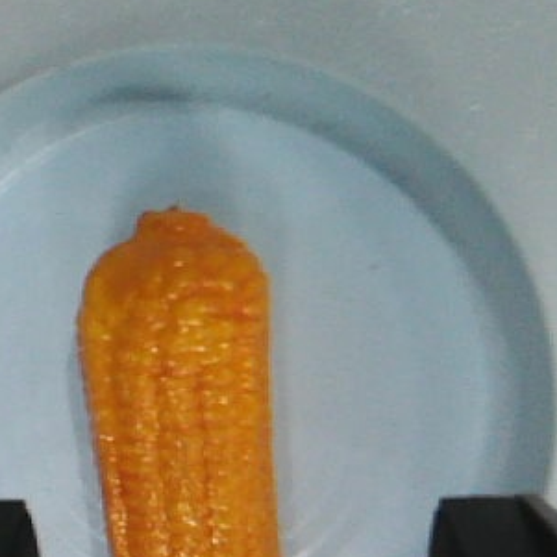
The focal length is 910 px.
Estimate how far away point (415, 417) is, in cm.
24.0
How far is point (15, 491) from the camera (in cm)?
25.2
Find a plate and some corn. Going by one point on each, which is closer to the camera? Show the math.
Plate: pixel (413, 396), depth ~ 23.9 cm
Corn: pixel (174, 300), depth ~ 19.6 cm
Depths: 19.6 < 23.9
Closer: corn
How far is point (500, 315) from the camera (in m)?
0.234
